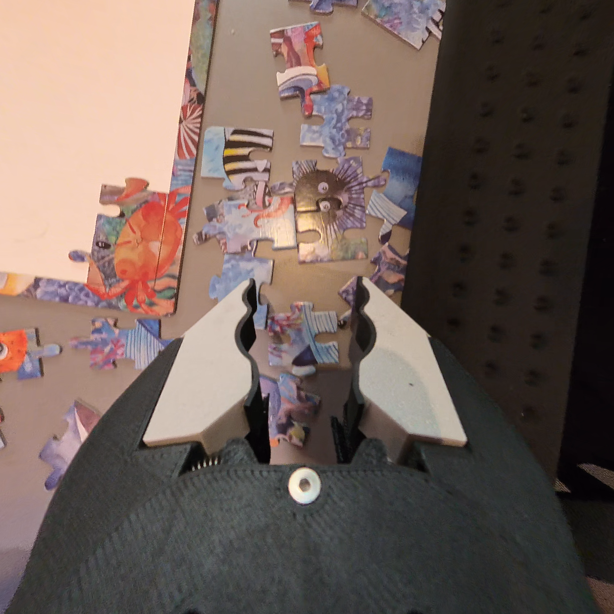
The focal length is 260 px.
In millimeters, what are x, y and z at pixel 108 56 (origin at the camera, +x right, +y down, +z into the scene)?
(-136, -172, 177)

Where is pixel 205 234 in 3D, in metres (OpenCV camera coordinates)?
(-0.069, -0.049, 0.175)

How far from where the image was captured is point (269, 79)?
176mm

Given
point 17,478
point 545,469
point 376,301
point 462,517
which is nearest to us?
point 462,517

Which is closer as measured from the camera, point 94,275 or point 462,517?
point 462,517

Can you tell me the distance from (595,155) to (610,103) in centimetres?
3.8

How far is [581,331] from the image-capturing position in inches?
6.40

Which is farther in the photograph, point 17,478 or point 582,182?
point 17,478

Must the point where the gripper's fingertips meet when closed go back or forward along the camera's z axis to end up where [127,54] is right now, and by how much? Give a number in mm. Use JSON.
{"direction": "forward", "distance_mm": 25}

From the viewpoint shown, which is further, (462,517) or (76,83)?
(76,83)

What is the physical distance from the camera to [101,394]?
6.91 inches

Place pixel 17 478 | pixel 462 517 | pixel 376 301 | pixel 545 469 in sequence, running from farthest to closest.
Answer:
1. pixel 17 478
2. pixel 545 469
3. pixel 376 301
4. pixel 462 517

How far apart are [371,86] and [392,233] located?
100mm

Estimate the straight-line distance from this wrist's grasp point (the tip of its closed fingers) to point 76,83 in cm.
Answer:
21.2

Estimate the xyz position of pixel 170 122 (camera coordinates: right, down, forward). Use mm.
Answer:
(-93, -126, 176)

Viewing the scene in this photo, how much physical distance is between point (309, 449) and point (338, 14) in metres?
0.294

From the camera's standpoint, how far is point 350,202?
0.567ft

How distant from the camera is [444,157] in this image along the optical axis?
0.516 ft

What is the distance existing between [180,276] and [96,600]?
16.3 cm

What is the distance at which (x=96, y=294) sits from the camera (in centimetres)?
17.6

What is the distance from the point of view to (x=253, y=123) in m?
0.176

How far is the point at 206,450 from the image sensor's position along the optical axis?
6.3cm

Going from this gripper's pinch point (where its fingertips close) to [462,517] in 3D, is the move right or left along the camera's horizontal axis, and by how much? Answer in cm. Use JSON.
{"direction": "right", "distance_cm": 2.7}

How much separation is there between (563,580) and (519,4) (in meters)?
0.262

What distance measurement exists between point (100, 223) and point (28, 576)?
0.194 meters

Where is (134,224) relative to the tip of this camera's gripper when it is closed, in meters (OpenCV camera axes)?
(-0.118, -0.041, 0.024)

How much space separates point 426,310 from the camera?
0.156 metres
